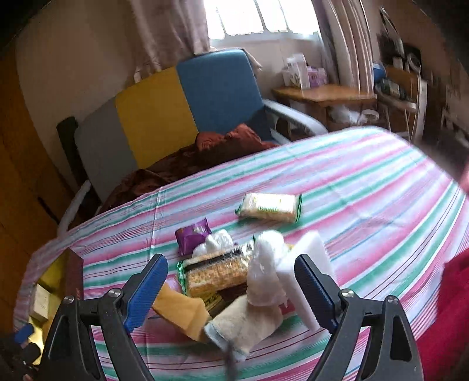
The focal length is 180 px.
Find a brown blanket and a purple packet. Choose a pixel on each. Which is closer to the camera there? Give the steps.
Brown blanket: at (205, 149), depth: about 60.5 cm
Purple packet: at (193, 236), depth: about 27.1 cm
Compare the depths: 27.1 < 60.5
Closer to the camera: purple packet
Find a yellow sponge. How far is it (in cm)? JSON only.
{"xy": [182, 313], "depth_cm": 14.3}
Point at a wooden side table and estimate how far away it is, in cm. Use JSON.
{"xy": [322, 93], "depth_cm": 76.0}
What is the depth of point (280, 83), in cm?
104.0
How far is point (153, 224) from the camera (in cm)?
35.5
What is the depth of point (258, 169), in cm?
40.1
